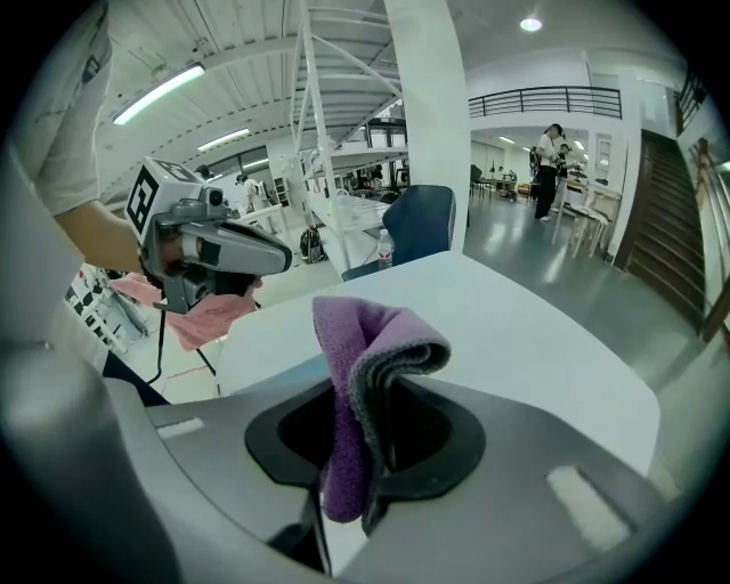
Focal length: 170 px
What's the camera depth reading for the cloth seen at (354, 389), in centimeters? Answer: Approximately 8.0cm
Give the 3D distance separating the surface at (338, 394) and the cloth seen at (354, 389). [centimeters] Answer: Approximately 1.0cm
What depth does the camera see the surface at (394, 172) at, in centimeters? Answer: Approximately 453.9cm
what's the gap in depth from the surface at (288, 256) to the surface at (420, 288)
[centimeters] Answer: Approximately 20.7cm
Estimate the distance between the camera and the surface at (338, 394). [centimeters] Answer: Approximately 8.2cm
